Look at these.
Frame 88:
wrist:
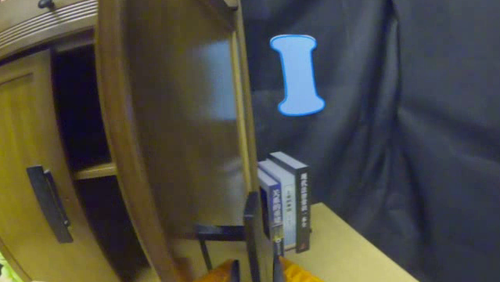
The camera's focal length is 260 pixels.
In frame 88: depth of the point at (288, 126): ~0.938 m.
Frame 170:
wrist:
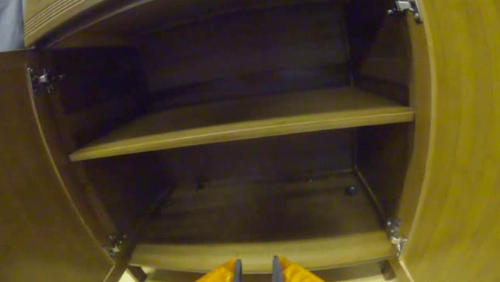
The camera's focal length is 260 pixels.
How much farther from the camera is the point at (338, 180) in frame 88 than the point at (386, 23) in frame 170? 0.705 m.
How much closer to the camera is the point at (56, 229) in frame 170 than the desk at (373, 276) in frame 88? 0.199 m.
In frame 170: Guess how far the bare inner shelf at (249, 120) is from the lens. ~0.338 m.
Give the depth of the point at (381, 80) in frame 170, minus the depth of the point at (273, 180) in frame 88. -0.264 m.
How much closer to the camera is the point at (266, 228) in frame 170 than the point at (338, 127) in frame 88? 0.413 m.
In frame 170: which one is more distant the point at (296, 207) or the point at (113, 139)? The point at (296, 207).
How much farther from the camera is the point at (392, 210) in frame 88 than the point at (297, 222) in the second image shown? 0.536 m.
